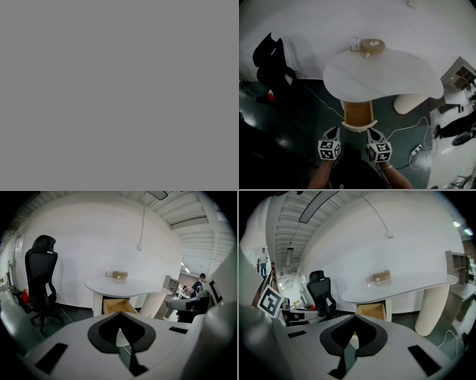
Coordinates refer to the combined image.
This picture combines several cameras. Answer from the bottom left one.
Q1. What's the straight distance from the open drawer near <116, 305> over to pixel <142, 264>?
A1. roughly 83.0 cm

Q2. Which is nearer in depth, the open drawer near <116, 305> or pixel <142, 301>?
A2. The open drawer near <116, 305>, it seems.

Q3. Taking depth into account, what's the distance between pixel <88, 268> and pixel <142, 301>?
A3. Estimated: 125.1 cm.

Q4. Can you tell how far pixel <142, 273> is from the camera?
A4. About 96.8 cm.

Q5. Can you see whether pixel <88, 268> or pixel <166, 316> is farther from the camera?
A5. Pixel <166, 316> is further away.

Q6. Which is the closer of the two, pixel <110, 243> or pixel <114, 301>?
A6. The nearer one is pixel <114, 301>.

Q7. What's the z-distance of pixel <142, 264> from the camera?
A7. It's about 91.0 cm away.

